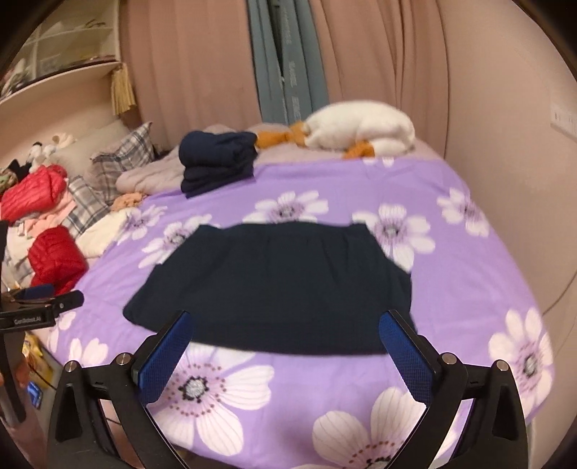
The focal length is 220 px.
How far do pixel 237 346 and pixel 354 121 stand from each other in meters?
0.840

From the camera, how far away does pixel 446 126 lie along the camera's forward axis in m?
1.085

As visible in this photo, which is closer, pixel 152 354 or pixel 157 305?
pixel 152 354

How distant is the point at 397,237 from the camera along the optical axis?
19.22 inches

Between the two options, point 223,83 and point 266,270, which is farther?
point 223,83

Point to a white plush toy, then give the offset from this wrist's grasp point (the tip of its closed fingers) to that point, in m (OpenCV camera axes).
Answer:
(361,130), offset (0.280, -0.483, 0.604)

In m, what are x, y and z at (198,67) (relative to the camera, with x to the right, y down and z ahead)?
(-0.618, -1.250, 1.075)

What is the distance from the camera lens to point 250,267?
441mm

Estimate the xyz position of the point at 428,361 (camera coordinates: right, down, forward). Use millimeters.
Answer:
(54, 43, 63)

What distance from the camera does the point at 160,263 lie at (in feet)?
1.627

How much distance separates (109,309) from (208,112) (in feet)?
4.812

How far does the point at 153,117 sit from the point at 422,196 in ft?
6.162

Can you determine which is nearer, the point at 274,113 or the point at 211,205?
the point at 211,205

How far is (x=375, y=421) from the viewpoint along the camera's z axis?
0.208 m

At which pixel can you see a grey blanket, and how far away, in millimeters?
[152,177], 922 millimeters

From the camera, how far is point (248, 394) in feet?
0.876

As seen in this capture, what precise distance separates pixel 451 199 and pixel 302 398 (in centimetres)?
70.9

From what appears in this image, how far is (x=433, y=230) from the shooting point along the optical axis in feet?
1.589

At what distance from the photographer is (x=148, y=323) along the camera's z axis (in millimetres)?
360

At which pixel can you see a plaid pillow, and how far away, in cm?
[123, 159], 99.8 cm
